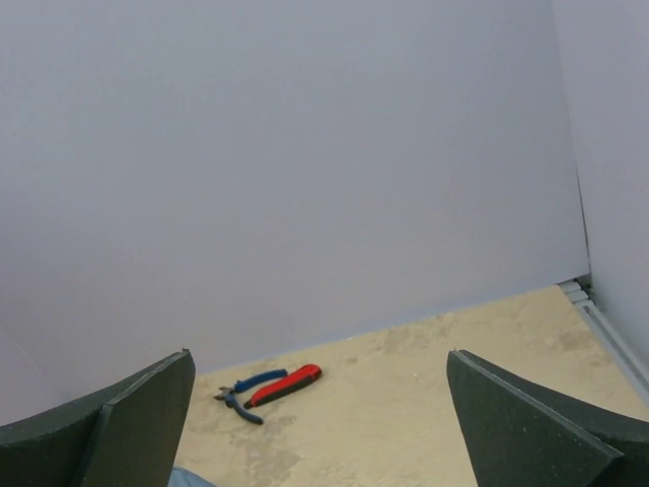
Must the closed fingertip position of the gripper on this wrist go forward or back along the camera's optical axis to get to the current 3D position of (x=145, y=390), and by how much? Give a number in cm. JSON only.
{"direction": "back", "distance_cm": 4.1}

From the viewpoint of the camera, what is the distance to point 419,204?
0.771 m

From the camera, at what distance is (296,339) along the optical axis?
36.33 inches

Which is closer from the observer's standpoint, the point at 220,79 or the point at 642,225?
the point at 642,225

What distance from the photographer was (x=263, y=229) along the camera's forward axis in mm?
816

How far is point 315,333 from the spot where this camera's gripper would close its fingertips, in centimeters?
78.1

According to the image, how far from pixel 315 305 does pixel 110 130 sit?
0.490 meters

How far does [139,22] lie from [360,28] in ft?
1.113

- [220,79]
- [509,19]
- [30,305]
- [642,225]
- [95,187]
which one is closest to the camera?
[642,225]

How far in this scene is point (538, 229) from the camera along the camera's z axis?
776mm

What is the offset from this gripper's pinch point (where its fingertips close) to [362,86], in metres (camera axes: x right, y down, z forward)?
(0.061, -0.283, 0.546)

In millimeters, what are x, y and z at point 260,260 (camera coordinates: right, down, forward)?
(-124, 32, 847)

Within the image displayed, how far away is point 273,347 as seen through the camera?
93.7cm

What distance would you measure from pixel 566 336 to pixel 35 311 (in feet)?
3.422

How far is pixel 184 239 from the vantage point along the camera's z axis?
840 millimetres

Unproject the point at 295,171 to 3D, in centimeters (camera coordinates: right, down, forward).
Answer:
(-5.0, -12.3, 76.3)

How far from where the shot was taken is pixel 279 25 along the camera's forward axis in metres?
0.662

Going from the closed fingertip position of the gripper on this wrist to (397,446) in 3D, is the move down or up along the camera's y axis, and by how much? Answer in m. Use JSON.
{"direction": "down", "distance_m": 0.258}

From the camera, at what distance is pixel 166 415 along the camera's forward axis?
4.63 inches

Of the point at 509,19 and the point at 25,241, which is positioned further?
the point at 25,241

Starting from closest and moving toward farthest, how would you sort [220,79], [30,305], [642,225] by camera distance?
[642,225] → [220,79] → [30,305]

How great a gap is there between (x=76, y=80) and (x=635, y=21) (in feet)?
2.551

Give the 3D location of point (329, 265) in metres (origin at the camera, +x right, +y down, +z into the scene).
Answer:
(0.009, 0.042, 0.840)

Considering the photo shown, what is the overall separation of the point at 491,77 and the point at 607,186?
232 mm

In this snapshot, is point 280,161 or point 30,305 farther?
point 30,305

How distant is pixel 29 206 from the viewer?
83.2 centimetres

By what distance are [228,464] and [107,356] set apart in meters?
0.439
